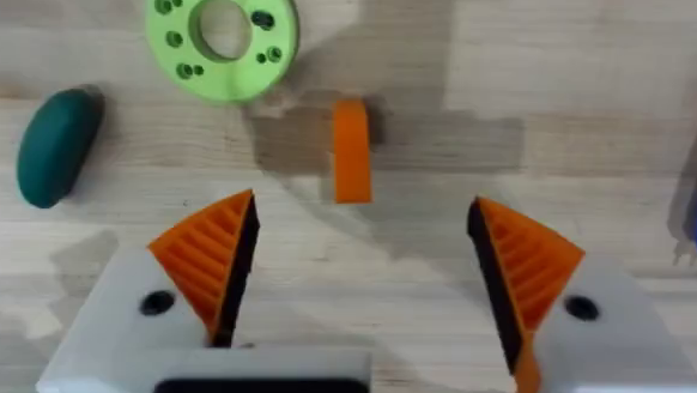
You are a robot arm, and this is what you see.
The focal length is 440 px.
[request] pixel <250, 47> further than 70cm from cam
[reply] no
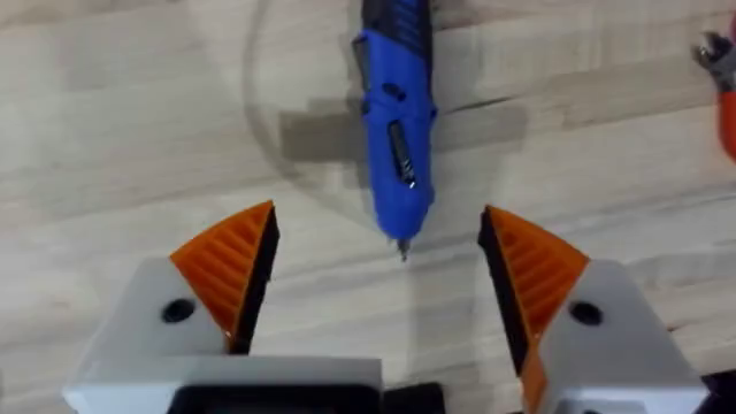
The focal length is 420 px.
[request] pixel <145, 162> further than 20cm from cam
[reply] yes
